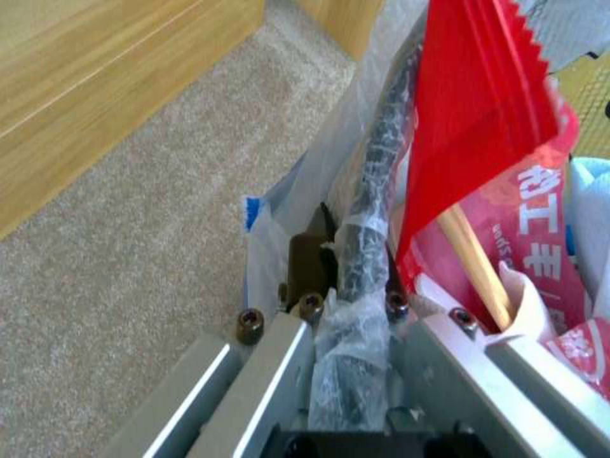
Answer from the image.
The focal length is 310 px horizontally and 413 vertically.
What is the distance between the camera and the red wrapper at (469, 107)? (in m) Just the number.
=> 0.081
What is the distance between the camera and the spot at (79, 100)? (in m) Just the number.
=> 0.324
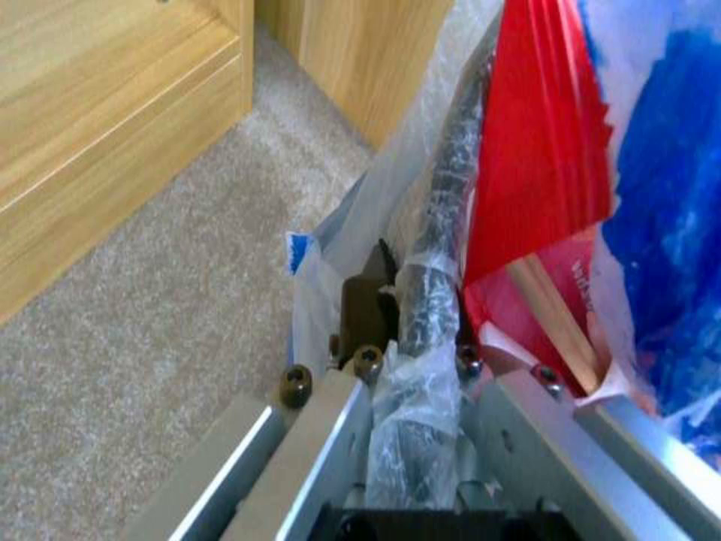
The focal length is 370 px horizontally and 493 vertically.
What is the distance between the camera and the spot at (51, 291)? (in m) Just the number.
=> 0.331
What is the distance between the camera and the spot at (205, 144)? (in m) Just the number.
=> 0.408
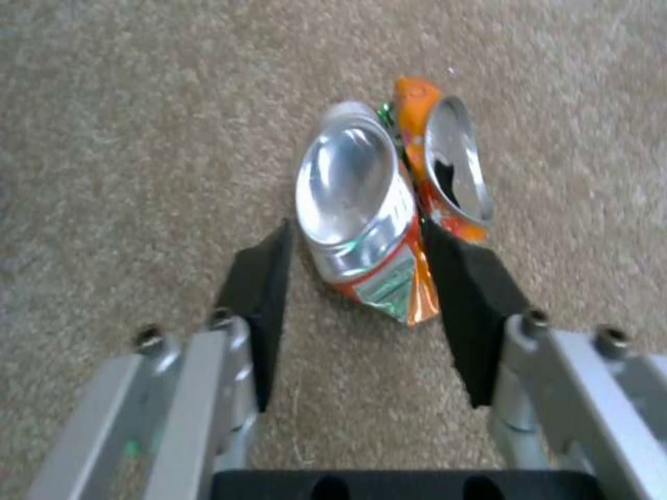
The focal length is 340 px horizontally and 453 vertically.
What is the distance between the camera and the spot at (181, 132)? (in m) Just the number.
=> 0.191
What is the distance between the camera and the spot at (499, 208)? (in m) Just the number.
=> 0.187
